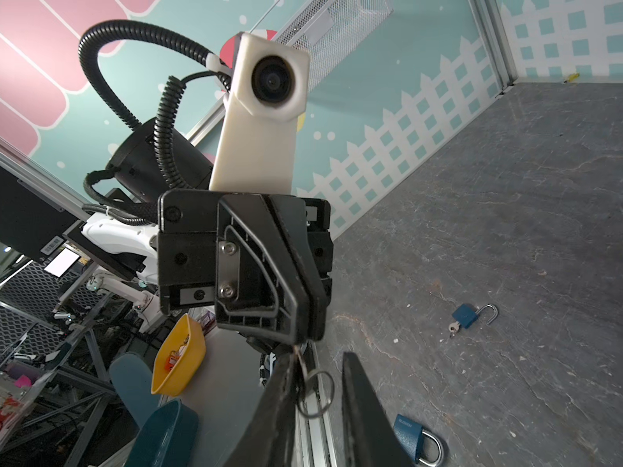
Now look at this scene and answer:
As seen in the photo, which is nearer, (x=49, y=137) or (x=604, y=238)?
(x=604, y=238)

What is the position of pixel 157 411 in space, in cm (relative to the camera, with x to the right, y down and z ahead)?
(-36.9, 40.1, 65.7)

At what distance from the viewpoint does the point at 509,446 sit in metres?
0.272

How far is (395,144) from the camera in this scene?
71.4 cm

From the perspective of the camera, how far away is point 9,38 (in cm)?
51.0

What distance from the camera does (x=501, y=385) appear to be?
0.998 ft

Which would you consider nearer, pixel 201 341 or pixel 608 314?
pixel 608 314

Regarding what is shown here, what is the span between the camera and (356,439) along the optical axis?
0.067 meters

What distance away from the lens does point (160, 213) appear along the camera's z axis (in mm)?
129

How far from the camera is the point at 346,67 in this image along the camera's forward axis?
2.014 feet

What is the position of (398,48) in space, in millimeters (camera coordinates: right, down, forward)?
(210, -419, 611)

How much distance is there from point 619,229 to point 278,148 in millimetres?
435

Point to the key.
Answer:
(303, 367)

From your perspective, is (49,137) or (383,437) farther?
(49,137)

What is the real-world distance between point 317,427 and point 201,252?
1.332ft

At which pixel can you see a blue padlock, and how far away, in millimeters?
[466,316], 367 millimeters

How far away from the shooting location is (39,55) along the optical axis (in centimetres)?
52.8

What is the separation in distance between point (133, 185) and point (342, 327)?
43.1 cm

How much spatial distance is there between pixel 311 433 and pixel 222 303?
1.335 ft
